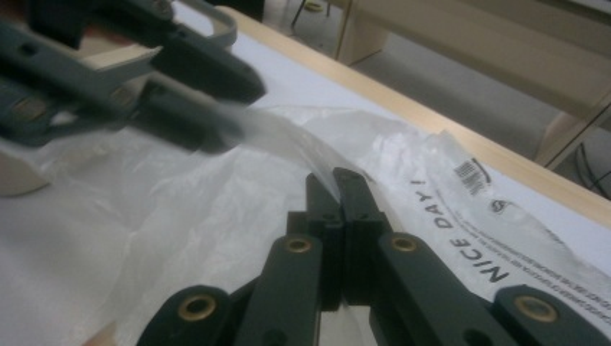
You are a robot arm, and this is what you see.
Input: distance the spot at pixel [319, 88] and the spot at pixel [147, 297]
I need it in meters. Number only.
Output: 0.336
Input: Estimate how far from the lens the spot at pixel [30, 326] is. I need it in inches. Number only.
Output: 7.6
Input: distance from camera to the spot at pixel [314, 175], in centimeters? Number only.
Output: 11.8
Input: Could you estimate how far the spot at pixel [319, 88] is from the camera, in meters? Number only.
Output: 0.447
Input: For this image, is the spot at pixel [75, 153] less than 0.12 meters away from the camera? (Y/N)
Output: N
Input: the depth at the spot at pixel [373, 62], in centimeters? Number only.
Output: 208.2
